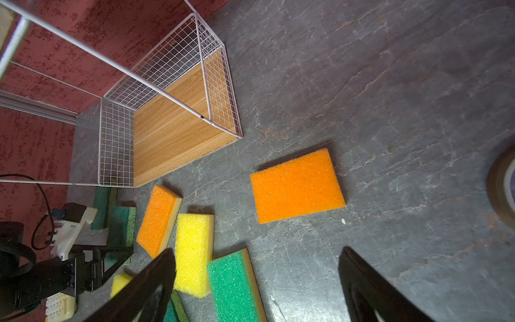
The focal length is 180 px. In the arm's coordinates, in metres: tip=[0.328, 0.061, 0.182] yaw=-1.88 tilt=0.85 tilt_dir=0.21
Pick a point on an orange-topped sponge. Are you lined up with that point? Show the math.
Orange-topped sponge: pixel (295, 189)
Going straight down, the gripper lands at: (315, 225)
Error right in the image ≈ -0.017 m
Error up in the image ≈ 0.043 m
Image right, in the arm's axes = (cos(yaw), sin(yaw)) = (cos(-1.88), sin(-1.88)) = (-0.304, -0.953)
Image up, in the arm's axes = (-sin(yaw), cos(yaw)) = (0.953, -0.304)
Move = error right × image right + error up × image up = -0.017 × (-0.304, -0.953) + 0.043 × (0.953, -0.304) = (0.046, 0.003) m
New position = tip + move = (0.328, 0.061) + (0.046, 0.003) = (0.374, 0.064) m
Distance to move = √(0.046² + 0.003²) = 0.046 m
Lined up (within 0.02 m)? 0.046 ≥ 0.02, so no
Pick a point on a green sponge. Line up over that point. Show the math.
Green sponge: pixel (238, 304)
Going straight down, the gripper lands at: (315, 225)
Error right in the image ≈ -0.108 m
Error up in the image ≈ -0.100 m
Image right, in the arm's axes = (cos(yaw), sin(yaw)) = (cos(-1.88), sin(-1.88)) = (-0.304, -0.953)
Image up, in the arm's axes = (-sin(yaw), cos(yaw)) = (0.953, -0.304)
Move = error right × image right + error up × image up = -0.108 × (-0.304, -0.953) + (-0.100) × (0.953, -0.304) = (-0.062, 0.133) m
New position = tip + move = (0.328, 0.061) + (-0.062, 0.133) = (0.266, 0.194) m
Distance to move = √((-0.062)² + 0.133²) = 0.147 m
Lined up before the move (within 0.02 m)? 0.147 ≥ 0.02, so no
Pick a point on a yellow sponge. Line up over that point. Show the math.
Yellow sponge: pixel (195, 226)
Going straight down, the gripper lands at: (315, 225)
Error right in the image ≈ -0.190 m
Error up in the image ≈ -0.008 m
Image right, in the arm's axes = (cos(yaw), sin(yaw)) = (cos(-1.88), sin(-1.88)) = (-0.304, -0.953)
Image up, in the arm's axes = (-sin(yaw), cos(yaw)) = (0.953, -0.304)
Move = error right × image right + error up × image up = -0.190 × (-0.304, -0.953) + (-0.008) × (0.953, -0.304) = (0.050, 0.184) m
New position = tip + move = (0.328, 0.061) + (0.050, 0.184) = (0.378, 0.245) m
Distance to move = √(0.050² + 0.184²) = 0.191 m
Lined up before the move (within 0.02 m)? 0.191 ≥ 0.02, so no
